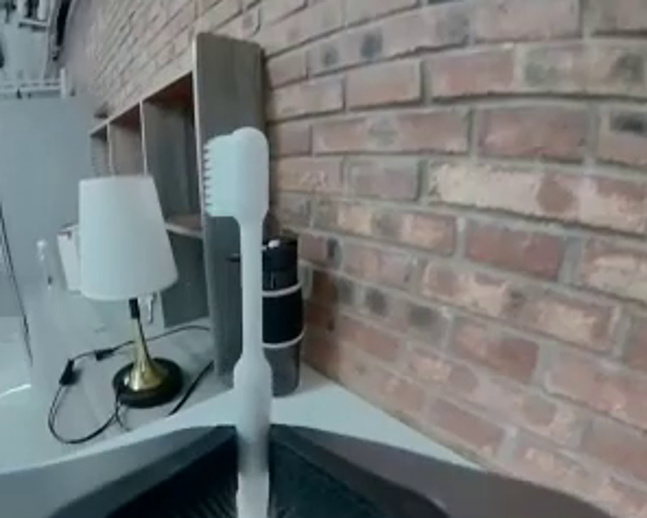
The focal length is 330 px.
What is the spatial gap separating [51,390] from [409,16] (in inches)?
32.37

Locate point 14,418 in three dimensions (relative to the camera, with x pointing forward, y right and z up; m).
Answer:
(0.384, -0.524, -0.283)

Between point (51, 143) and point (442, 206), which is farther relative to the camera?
point (51, 143)

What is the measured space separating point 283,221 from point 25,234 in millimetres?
1337

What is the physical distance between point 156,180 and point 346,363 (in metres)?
0.542

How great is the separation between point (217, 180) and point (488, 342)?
14.59 inches

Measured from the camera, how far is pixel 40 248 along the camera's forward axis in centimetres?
83.7

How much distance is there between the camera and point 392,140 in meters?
0.410

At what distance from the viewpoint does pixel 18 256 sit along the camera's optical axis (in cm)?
109.0

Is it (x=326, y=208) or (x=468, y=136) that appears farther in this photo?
(x=326, y=208)

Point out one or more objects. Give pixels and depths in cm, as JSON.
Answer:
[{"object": "toothbrush", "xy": [239, 368], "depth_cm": 11.2}]

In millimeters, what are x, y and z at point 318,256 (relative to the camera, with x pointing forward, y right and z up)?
(540, -8, 4)

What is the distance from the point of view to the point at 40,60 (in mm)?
2473

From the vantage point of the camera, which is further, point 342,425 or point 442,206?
point 342,425

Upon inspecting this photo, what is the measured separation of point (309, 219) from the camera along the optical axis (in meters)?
0.537

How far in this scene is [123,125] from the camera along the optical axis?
0.795 meters

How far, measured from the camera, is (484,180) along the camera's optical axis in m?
0.347

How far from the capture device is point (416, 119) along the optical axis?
38.3cm
